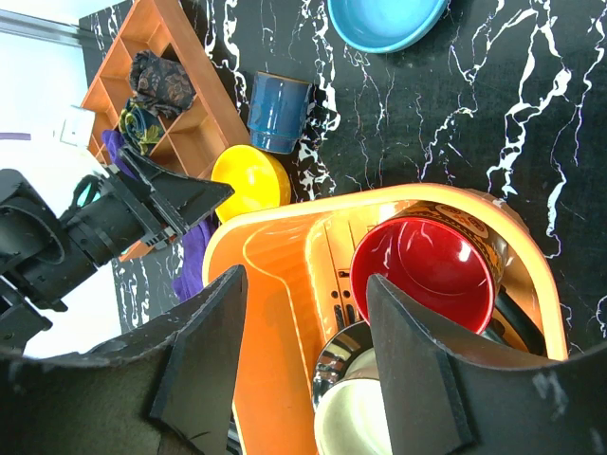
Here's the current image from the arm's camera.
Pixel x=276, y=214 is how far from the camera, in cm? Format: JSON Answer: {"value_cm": 28.0}
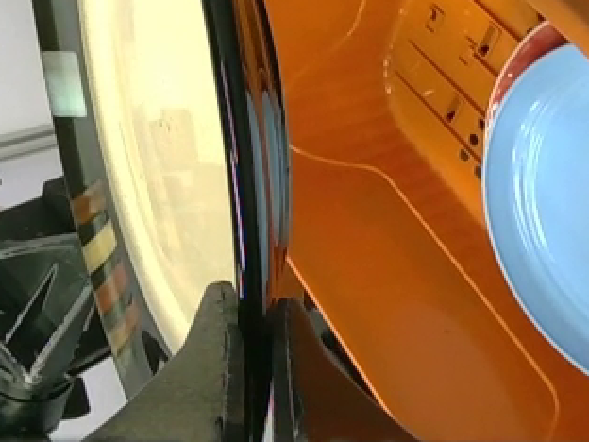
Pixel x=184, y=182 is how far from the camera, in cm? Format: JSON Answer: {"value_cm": 20.9}
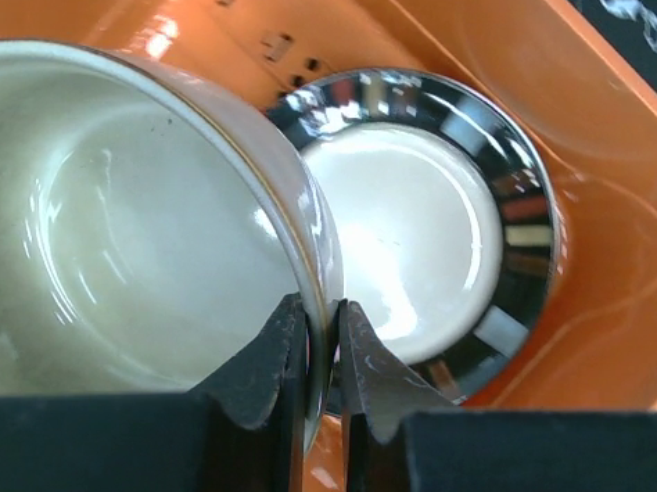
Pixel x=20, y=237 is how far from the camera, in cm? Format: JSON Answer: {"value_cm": 17.0}
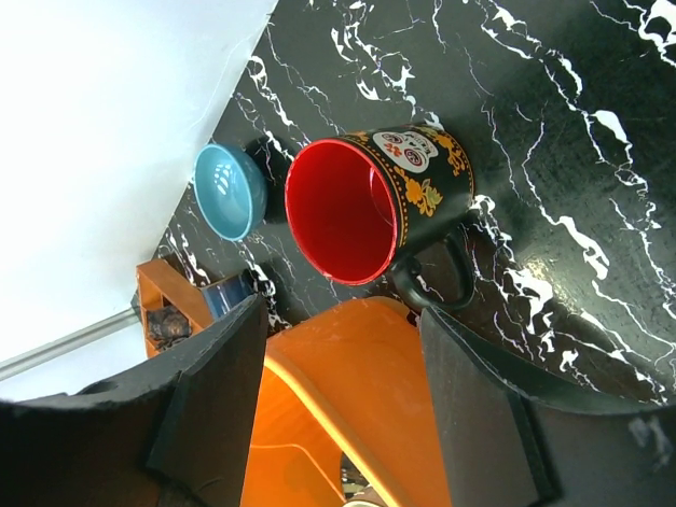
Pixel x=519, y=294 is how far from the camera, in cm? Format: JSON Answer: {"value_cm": 34.2}
